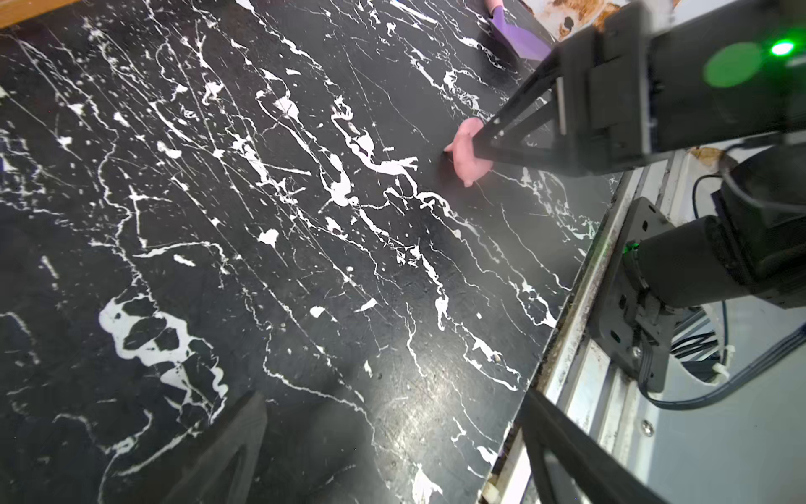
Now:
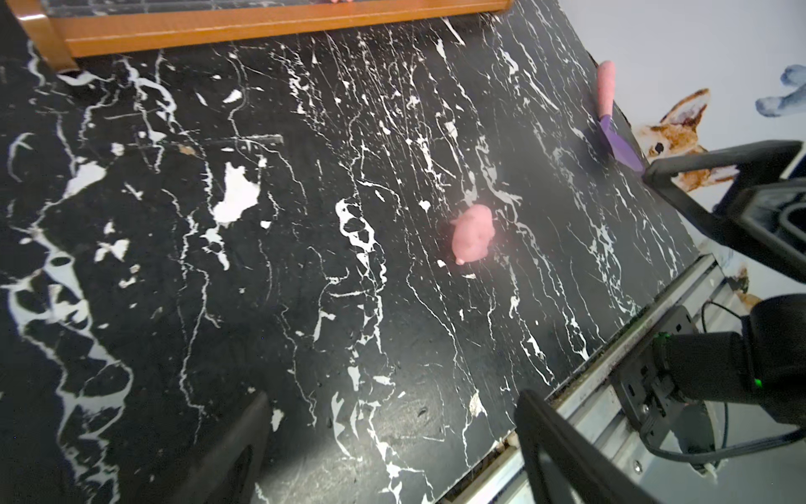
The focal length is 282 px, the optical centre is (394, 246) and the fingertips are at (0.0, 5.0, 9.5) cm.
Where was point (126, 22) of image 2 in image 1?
out of view
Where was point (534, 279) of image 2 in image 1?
[459, 260]
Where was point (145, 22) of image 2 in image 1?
out of view
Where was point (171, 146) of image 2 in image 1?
out of view
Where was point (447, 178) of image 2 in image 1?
[297, 181]
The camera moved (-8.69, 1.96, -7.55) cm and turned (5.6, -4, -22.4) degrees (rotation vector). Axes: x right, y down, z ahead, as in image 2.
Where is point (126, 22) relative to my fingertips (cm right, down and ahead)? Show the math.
In image 1: out of view, so can't triangulate
Estimated depth: about 17.0 cm
Right of the camera: about -16.2 cm
Down from the camera: about -12.7 cm
From the fingertips = (right, down, depth) - fingertips = (-16.2, -12.7, 17.0) - (0.0, 5.0, 9.5) = (-16.2, -17.7, 7.5) cm
If I closed now, would that point be between the fingertips? no
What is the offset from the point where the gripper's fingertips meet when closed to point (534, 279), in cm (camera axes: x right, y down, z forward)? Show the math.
In image 1: (459, 260)
Lens distortion: small
With the camera's turn undone = (459, 260) rotated by (-5.6, 4, 22.4) degrees = (465, 316)
Parallax in x = 465 - 534 = -69 px
Pixels from centre = 465 - 394 = 71 px
Depth = (focal length * move right - pixels from centre * move ahead) / parallax = (282 * (-8.69) - 71 * (-7.55)) / (-69) = (-2450.58 - (-536.05)) / (-69) = -1914.53 / (-69) = 27.7 cm
Right of the camera: about 13.8 cm
Down from the camera: about 3.0 cm
From the fingertips = (right, down, depth) - fingertips = (13.8, 3.0, 27.7) - (0.0, 5.0, 9.5) = (13.8, -2.0, 18.2) cm
If I closed now, would that point be between the fingertips? no
